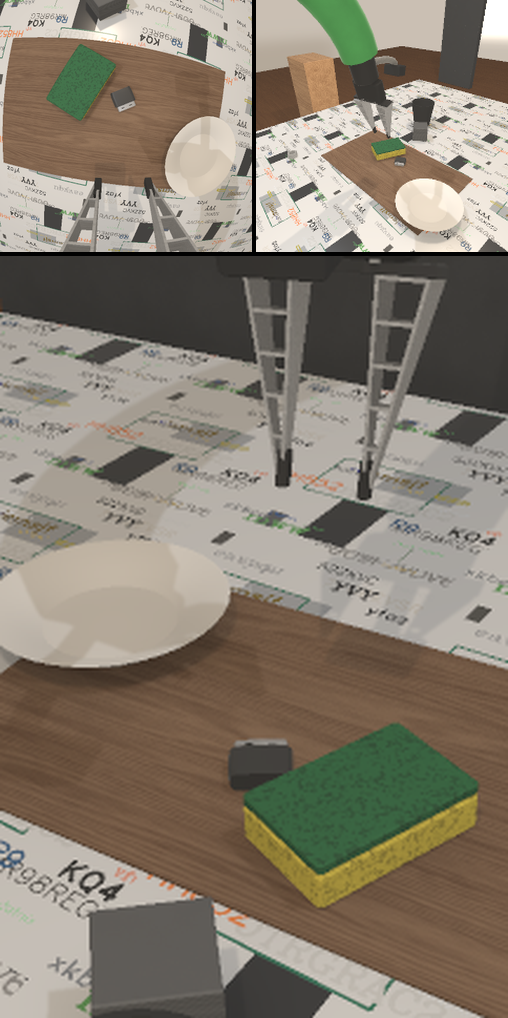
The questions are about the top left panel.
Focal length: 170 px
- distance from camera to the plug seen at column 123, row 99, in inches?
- 9.1 in
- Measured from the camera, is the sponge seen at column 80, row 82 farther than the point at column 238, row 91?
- no
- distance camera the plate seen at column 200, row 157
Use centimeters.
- 26.9 cm
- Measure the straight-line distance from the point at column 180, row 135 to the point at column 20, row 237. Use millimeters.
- 408 mm
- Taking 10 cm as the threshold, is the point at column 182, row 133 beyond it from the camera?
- yes
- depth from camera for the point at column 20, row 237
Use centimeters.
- 27.3 cm
